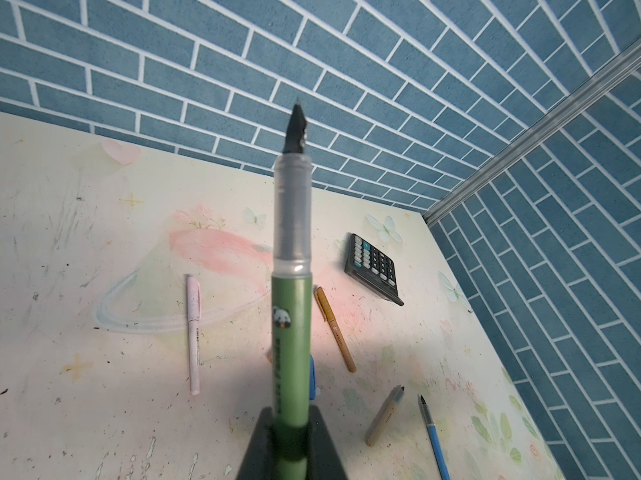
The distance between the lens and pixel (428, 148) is 686mm.
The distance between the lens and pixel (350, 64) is 463mm.
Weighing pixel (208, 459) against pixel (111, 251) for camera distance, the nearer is pixel (208, 459).
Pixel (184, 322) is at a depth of 318mm.
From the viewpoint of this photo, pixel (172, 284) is 334mm away.
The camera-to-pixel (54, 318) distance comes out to 245mm.
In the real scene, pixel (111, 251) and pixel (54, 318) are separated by 94mm, point to point.
